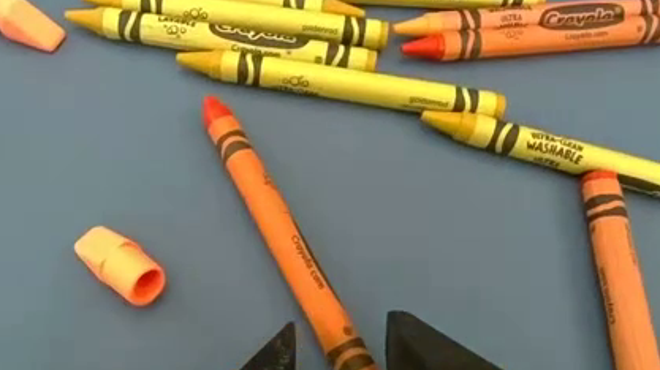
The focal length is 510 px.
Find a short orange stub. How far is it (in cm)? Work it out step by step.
Position in the image: (121, 263)
Opposite edges: (104, 283), (139, 245)
Size in pixels = √((139 − 104)² + (283 − 245)²) = 52 px
Real size ≈ 1.1 cm
Depth = focal length × real size / size in pixels = 510 × 1.1 / 52 = 10.8 cm
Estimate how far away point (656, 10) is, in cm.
15.9
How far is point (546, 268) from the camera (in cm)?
12.6
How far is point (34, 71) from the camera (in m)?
0.143
